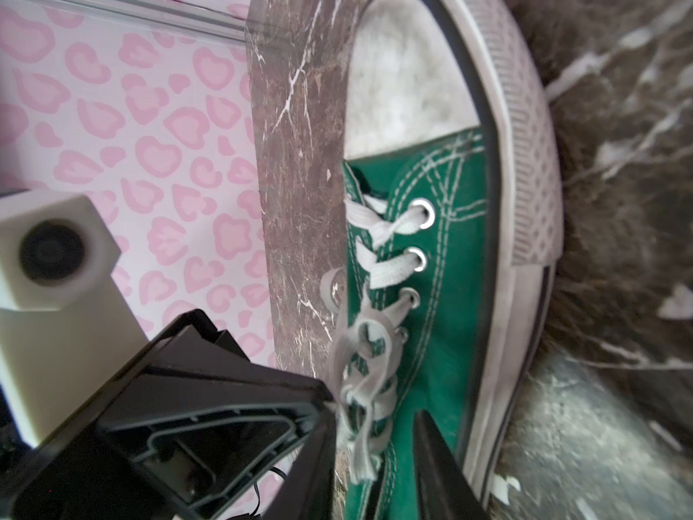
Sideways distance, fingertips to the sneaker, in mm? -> Looks like 24 mm right.
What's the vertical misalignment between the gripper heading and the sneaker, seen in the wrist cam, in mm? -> Estimate: 72 mm up.
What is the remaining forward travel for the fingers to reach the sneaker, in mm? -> Around 26 mm to go.
